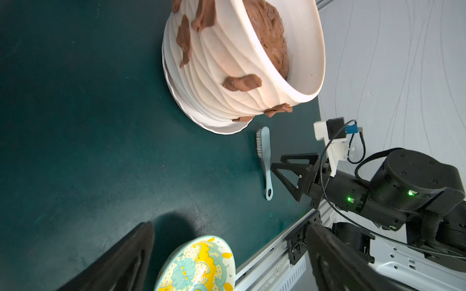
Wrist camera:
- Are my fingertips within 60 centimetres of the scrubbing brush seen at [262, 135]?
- yes
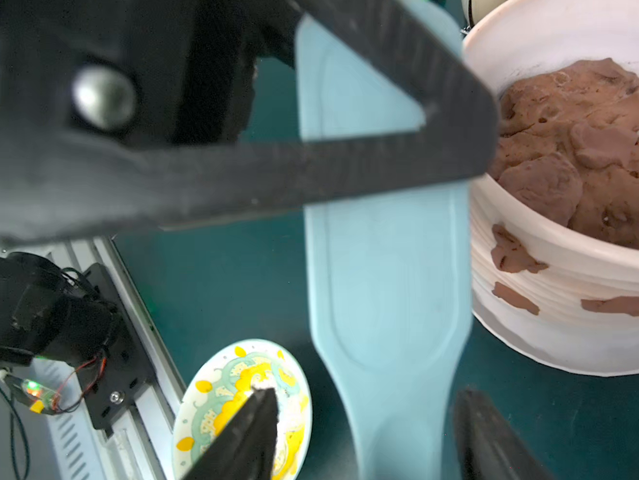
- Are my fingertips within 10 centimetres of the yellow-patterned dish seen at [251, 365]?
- no
